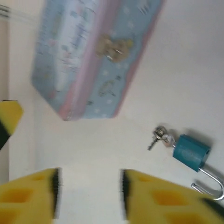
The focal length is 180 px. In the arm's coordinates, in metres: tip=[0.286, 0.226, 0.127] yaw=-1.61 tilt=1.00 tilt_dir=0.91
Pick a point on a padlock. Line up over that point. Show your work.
Padlock: at (191, 153)
Spot straight below the gripper: (185, 154)
Offset right in the picture ≈ 0.005 m
Offset up in the picture ≈ 0.002 m
Picture right, in the arm's axes = (cos(yaw), sin(yaw)) = (cos(-1.61), sin(-1.61)) = (-0.039, -0.999)
Picture up, in the arm's axes = (-sin(yaw), cos(yaw)) = (0.999, -0.039)
Move = offset right × picture right + offset up × picture up = 0.005 × (-0.039, -0.999) + 0.002 × (0.999, -0.039) = (0.002, -0.005) m
New position = tip + move = (0.286, 0.226) + (0.002, -0.005) = (0.288, 0.221) m
Distance to move = √(0.002² + (-0.005)²) = 0.005 m
Lined up to begin with (within 0.02 m)? 0.005 < 0.02, so yes
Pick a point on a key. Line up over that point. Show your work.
Key: at (159, 138)
Spot straight below the gripper: (185, 154)
Offset right in the picture ≈ -0.031 m
Offset up in the picture ≈ 0.012 m
Picture right, in the arm's axes = (cos(yaw), sin(yaw)) = (cos(-1.61), sin(-1.61)) = (-0.039, -0.999)
Picture up, in the arm's axes = (-sin(yaw), cos(yaw)) = (0.999, -0.039)
Move = offset right × picture right + offset up × picture up = -0.031 × (-0.039, -0.999) + 0.012 × (0.999, -0.039) = (0.013, 0.031) m
New position = tip + move = (0.286, 0.226) + (0.013, 0.031) = (0.299, 0.257) m
Distance to move = √(0.013² + 0.031²) = 0.034 m
Lined up to begin with (within 0.02 m)? 0.034 ≥ 0.02, so no
